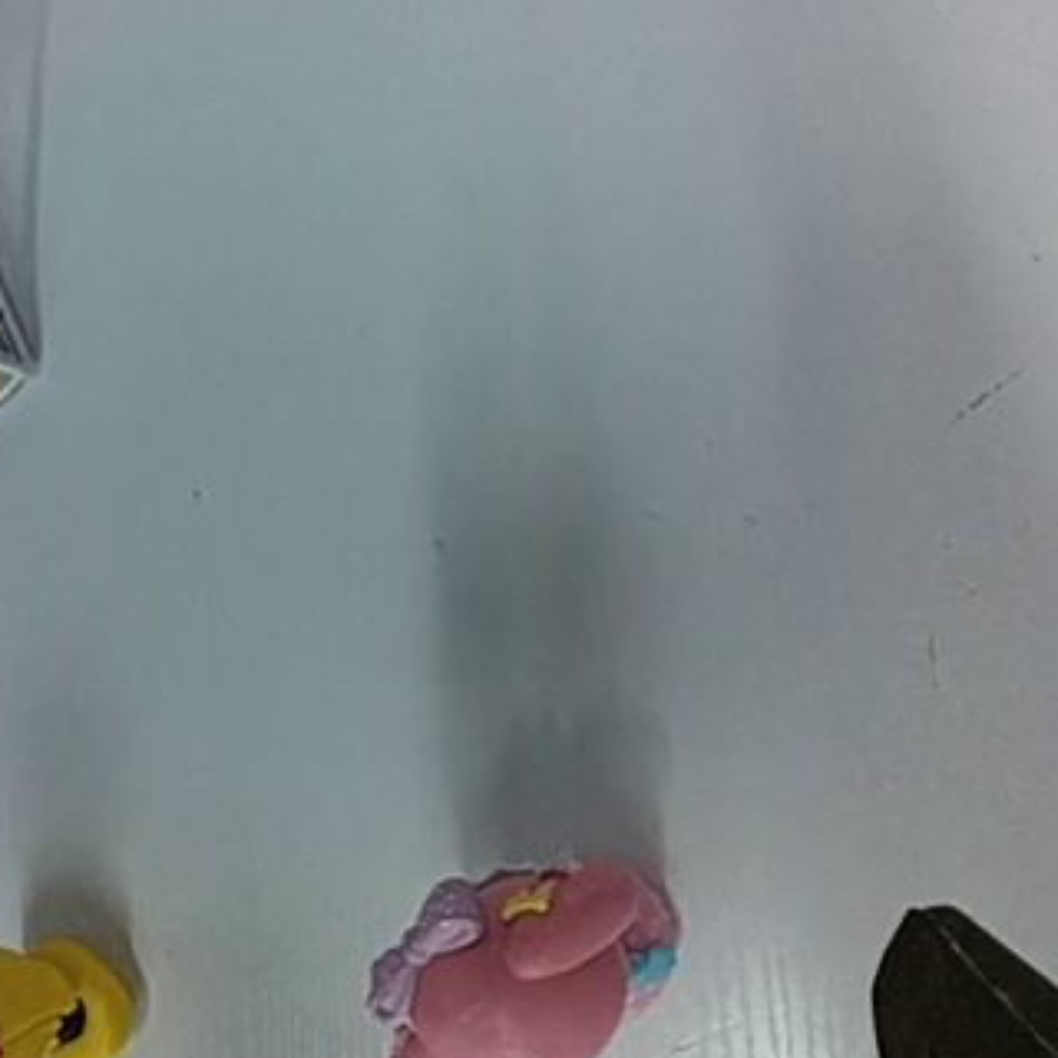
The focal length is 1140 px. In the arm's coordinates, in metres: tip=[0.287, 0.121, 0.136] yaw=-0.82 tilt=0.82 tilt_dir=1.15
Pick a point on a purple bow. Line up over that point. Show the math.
Purple bow: at (451, 917)
Where the gripper would land: (625, 872)
Error right in the picture ≈ -0.027 m
Error up in the picture ≈ -0.006 m
Picture right, in the arm's axes = (cos(yaw), sin(yaw)) = (cos(-0.82), sin(-0.82)) = (0.682, -0.731)
Picture up, in the arm's axes = (-sin(yaw), cos(yaw)) = (0.731, 0.682)
Move = error right × picture right + error up × picture up = -0.027 × (0.682, -0.731) + (-0.006) × (0.731, 0.682) = (-0.023, 0.016) m
Target = tip + move = (0.287, 0.121) + (-0.023, 0.016) = (0.264, 0.137) m
Distance to move = √((-0.023)² + 0.016²) = 0.028 m
Lined up before the move (within 0.02 m)? 0.028 ≥ 0.02, so no
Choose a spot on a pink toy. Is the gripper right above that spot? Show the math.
Pink toy: at (517, 973)
Where the gripper would land: (625, 872)
Error right in the picture ≈ -0.016 m
Error up in the picture ≈ -0.015 m
Picture right, in the arm's axes = (cos(yaw), sin(yaw)) = (cos(-0.82), sin(-0.82)) = (0.682, -0.731)
Picture up, in the arm's axes = (-sin(yaw), cos(yaw)) = (0.731, 0.682)
Move = error right × picture right + error up × picture up = -0.016 × (0.682, -0.731) + (-0.015) × (0.731, 0.682) = (-0.022, 0.001) m
Target = tip + move = (0.287, 0.121) + (-0.022, 0.001) = (0.265, 0.122) m
Distance to move = √((-0.022)² + 0.001²) = 0.022 m
Lined up (within 0.02 m)? 0.022 ≥ 0.02, so no
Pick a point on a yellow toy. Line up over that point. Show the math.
Yellow toy: at (11, 1013)
Where the gripper would land: (625, 872)
Error right in the picture ≈ -0.137 m
Error up in the picture ≈ -0.039 m
Picture right, in the arm's axes = (cos(yaw), sin(yaw)) = (cos(-0.82), sin(-0.82)) = (0.682, -0.731)
Picture up, in the arm's axes = (-sin(yaw), cos(yaw)) = (0.731, 0.682)
Move = error right × picture right + error up × picture up = -0.137 × (0.682, -0.731) + (-0.039) × (0.731, 0.682) = (-0.122, 0.074) m
Target = tip + move = (0.287, 0.121) + (-0.122, 0.074) = (0.165, 0.195) m
Distance to move = √((-0.122)² + 0.074²) = 0.143 m
Lined up before the move (within 0.02 m)? 0.143 ≥ 0.02, so no
